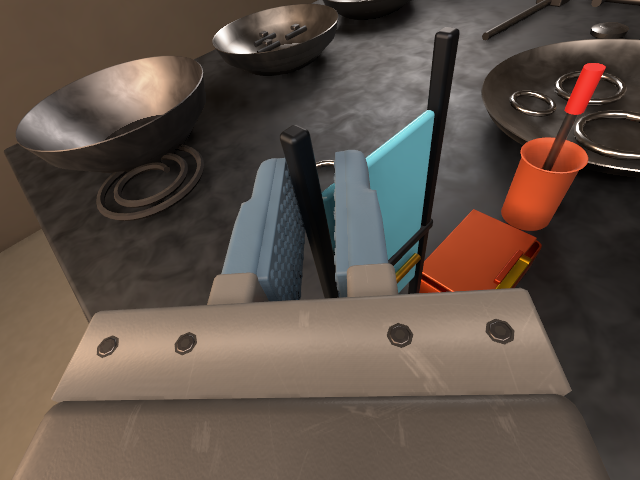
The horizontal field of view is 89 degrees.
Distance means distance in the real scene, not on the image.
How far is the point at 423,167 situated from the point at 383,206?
3.3 cm

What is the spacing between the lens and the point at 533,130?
649 millimetres

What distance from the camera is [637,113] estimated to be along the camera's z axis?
2.012 feet

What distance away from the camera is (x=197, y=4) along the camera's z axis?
198.6 cm

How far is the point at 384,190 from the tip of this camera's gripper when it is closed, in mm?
40

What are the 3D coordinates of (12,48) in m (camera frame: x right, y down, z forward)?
(-1.456, -0.906, 1.546)

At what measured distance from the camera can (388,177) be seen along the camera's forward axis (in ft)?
0.495

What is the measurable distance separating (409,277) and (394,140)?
134 mm

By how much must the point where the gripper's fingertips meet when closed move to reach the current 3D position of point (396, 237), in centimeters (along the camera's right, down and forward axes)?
(4.6, 1.7, 6.2)

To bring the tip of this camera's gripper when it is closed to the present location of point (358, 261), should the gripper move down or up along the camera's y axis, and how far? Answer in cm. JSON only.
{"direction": "down", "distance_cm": 2.4}

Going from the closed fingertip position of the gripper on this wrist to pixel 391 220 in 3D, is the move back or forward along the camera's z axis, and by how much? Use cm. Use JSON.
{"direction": "forward", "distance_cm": 4.6}

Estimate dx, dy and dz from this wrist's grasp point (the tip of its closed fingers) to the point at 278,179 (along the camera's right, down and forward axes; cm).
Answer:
(-1.3, -0.2, -2.1)

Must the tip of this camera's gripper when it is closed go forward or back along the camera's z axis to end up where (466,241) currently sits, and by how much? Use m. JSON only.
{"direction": "forward", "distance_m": 0.314}

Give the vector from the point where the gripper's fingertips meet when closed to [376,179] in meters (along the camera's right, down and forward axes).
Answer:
(0.025, -0.008, 0.014)

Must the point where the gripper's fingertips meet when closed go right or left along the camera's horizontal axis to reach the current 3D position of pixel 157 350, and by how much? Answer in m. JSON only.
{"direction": "left", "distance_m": 0.033}

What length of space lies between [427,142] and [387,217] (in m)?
0.042

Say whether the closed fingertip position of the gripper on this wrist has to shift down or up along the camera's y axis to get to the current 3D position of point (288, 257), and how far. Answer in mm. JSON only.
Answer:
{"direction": "down", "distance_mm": 24}

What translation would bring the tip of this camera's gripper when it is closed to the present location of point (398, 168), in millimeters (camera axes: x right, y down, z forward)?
(37, -15, 23)

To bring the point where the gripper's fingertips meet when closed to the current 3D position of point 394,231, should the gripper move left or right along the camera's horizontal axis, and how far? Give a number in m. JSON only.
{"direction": "right", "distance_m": 0.043}

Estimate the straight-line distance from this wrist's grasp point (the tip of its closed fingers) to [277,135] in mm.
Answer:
718
